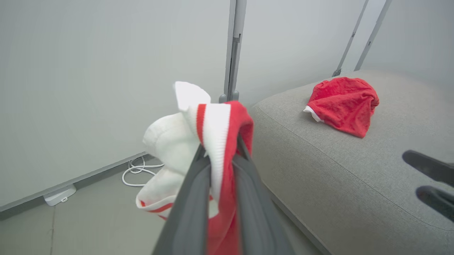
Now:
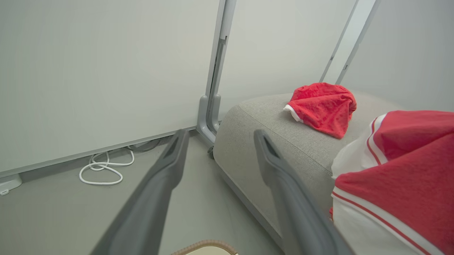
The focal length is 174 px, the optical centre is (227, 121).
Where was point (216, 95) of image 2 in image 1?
[234, 91]
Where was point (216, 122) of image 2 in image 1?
hidden
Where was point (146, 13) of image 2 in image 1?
[162, 28]
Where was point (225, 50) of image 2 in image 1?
[240, 48]
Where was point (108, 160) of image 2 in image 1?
[143, 163]
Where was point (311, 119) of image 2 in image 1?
[332, 119]
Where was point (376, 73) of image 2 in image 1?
[403, 48]
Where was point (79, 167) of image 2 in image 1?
[121, 172]
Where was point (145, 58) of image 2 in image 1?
[166, 70]
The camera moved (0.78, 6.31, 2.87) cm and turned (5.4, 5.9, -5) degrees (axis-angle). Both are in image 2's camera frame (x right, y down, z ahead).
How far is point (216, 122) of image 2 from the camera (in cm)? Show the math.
Same point in image 1: hidden, so can't triangulate
Depth ≈ 89.9 cm
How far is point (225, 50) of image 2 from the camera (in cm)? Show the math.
Same point in image 1: (240, 48)
Lens distortion: small
With the camera's turn undone = (240, 48) rotated by (-5.4, -5.9, 5) degrees = (227, 67)
Disparity in y = 67 − 50 = 17 px
Pixels from centre = 67 − 121 = -54 px
Depth = (focal length × move down − pixels from centre × move ahead) / disparity = (174 × 6.31 − (-54) × 2.87) / 17 = (1097.94 − (-154.98)) / 17 = 1252.92 / 17 = 73.7 cm
